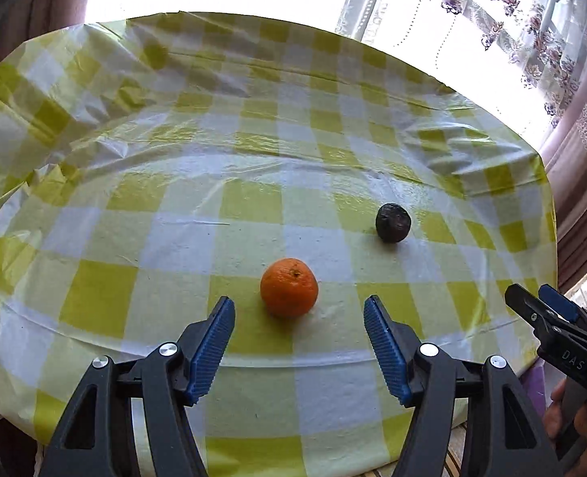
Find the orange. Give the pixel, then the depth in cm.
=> x=289, y=286, 14.8 centimeters
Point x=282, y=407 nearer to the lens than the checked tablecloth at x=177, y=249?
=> yes
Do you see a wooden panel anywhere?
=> no
